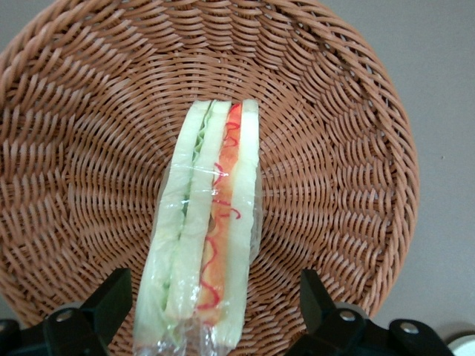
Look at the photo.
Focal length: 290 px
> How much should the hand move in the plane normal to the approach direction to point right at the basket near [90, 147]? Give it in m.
Go 0.103 m left and 0.068 m up.
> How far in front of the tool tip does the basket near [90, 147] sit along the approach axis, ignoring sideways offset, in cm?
The basket near [90, 147]: 7.1 cm.
